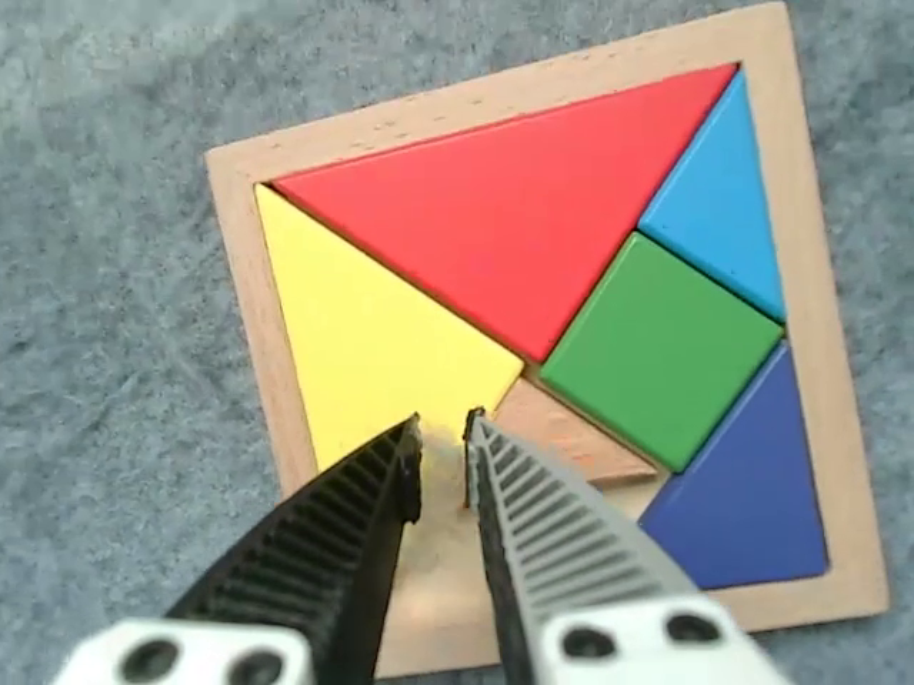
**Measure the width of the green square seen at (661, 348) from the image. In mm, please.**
Approximately 34 millimetres

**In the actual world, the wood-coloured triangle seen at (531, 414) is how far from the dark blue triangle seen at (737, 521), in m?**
Approximately 0.046 metres

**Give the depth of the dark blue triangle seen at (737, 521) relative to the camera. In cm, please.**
Approximately 12.9 centimetres

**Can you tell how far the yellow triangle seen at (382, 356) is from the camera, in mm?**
Approximately 137 millimetres

